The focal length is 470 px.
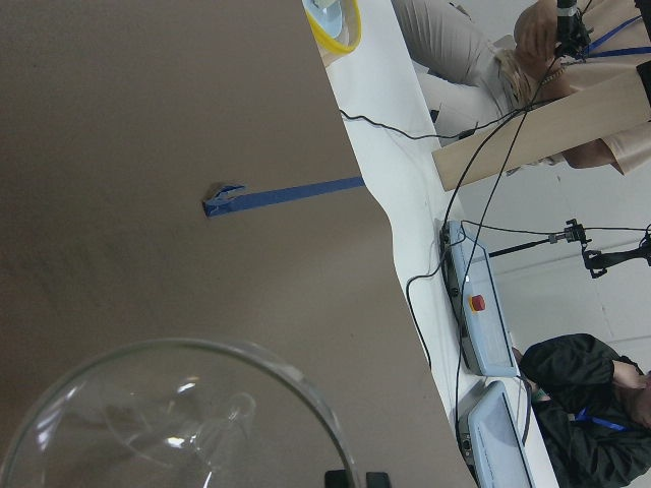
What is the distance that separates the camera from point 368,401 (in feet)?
1.198

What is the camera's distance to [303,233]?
0.355 m

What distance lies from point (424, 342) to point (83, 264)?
577 mm

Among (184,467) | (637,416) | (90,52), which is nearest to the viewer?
(184,467)

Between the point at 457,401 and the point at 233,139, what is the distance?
0.610m

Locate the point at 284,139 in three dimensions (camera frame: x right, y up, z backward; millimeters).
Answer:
(-33, 84, -370)

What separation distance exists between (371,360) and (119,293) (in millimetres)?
225

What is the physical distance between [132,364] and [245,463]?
0.083 meters

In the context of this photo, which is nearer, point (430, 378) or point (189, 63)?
point (189, 63)

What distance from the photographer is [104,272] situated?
0.215 metres

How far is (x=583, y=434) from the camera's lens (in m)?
1.396

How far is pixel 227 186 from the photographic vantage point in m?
0.293

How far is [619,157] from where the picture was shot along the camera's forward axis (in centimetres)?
124.8

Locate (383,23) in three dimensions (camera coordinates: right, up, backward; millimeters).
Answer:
(124, 479, -1016)

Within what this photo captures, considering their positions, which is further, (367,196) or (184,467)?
(367,196)

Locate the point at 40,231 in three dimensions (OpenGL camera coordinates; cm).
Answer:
(-11.9, 0.6, -19.7)

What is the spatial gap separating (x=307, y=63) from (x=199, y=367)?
1.014 ft

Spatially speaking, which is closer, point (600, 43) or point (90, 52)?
point (90, 52)

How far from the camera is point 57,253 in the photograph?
7.88 inches

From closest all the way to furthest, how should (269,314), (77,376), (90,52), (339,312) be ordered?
(77,376) < (90,52) < (269,314) < (339,312)

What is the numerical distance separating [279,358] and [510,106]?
1.275 meters

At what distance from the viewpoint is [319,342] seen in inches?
13.18

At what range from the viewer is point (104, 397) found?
7.77 inches
